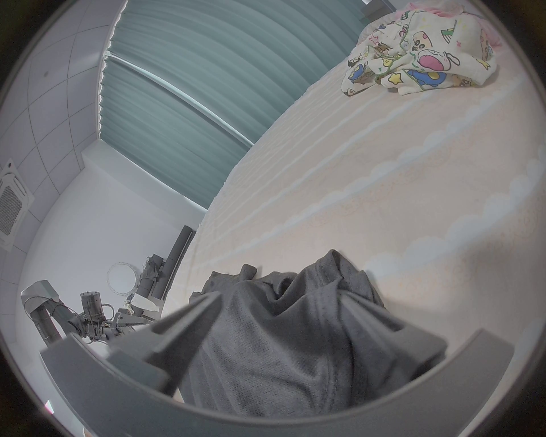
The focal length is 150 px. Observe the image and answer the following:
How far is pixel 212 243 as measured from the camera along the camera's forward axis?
448 millimetres

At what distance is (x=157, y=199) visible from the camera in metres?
1.997

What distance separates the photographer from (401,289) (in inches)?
2.47

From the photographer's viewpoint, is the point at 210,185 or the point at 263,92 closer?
the point at 263,92

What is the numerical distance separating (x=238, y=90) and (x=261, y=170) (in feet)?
4.144

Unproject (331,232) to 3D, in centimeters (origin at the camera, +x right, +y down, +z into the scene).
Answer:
(5.2, 1.2, 12.5)

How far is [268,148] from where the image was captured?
564mm

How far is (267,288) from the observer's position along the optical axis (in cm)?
11.3

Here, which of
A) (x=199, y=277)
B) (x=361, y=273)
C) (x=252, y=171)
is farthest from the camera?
(x=252, y=171)

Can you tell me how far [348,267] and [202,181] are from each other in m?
2.337

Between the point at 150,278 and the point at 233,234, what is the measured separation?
2161 mm

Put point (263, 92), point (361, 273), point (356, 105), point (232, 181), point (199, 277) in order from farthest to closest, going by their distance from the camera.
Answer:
point (263, 92) → point (232, 181) → point (199, 277) → point (356, 105) → point (361, 273)

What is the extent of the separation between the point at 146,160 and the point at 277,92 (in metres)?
2.167

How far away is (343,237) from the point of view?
11.2cm

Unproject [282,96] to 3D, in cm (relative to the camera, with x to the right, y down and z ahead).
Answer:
(8.9, -112.1, 110.3)

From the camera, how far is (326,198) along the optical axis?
152 millimetres

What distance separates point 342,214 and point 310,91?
0.911m

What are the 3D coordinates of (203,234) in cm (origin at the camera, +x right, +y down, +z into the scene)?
(-34.1, 7.8, 68.7)

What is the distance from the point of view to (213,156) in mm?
1697

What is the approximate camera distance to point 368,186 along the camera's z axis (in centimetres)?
11.5

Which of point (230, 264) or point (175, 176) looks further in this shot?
point (175, 176)

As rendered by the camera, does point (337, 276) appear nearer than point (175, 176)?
Yes

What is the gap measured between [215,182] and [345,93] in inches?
82.37
